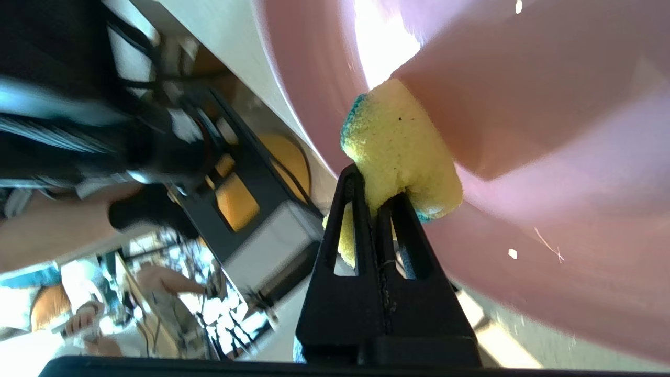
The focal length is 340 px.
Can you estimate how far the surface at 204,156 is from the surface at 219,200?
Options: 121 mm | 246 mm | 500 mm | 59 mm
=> 59 mm
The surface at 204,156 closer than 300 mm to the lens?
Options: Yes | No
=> No
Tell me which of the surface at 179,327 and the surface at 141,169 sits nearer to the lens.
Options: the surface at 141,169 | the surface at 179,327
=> the surface at 141,169
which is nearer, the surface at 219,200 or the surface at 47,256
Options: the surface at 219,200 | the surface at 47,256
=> the surface at 219,200
